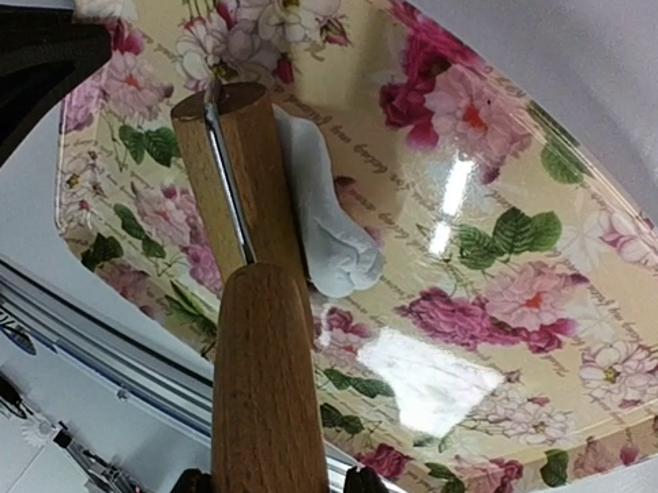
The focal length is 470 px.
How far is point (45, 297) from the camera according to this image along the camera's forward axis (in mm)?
339

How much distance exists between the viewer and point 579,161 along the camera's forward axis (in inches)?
4.67

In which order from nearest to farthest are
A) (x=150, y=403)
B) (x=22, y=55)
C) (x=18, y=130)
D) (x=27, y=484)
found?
(x=22, y=55) < (x=18, y=130) < (x=150, y=403) < (x=27, y=484)

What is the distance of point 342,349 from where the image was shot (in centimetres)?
21.7

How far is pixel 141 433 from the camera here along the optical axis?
1.485ft

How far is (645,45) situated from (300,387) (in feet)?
0.391

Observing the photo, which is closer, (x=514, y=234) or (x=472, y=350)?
(x=514, y=234)

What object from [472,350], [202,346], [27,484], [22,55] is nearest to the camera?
[22,55]

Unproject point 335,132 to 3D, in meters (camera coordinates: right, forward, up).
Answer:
(0.002, 0.145, 0.036)

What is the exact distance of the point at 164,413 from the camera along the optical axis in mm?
351

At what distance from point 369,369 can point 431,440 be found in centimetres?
6.7

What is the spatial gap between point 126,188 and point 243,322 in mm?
126

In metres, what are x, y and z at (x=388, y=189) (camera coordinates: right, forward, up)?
(0.020, 0.151, 0.018)

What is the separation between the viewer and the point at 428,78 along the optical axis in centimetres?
12.3

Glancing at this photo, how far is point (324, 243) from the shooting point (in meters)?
0.142

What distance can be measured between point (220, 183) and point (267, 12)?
0.054m

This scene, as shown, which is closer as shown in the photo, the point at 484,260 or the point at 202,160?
the point at 202,160

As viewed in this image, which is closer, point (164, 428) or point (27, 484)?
point (164, 428)

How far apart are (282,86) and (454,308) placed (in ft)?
0.333

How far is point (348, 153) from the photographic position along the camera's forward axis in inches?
5.83

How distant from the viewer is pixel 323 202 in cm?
14.0

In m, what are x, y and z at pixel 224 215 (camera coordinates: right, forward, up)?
(-0.029, 0.127, 0.008)

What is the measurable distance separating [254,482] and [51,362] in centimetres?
47.1
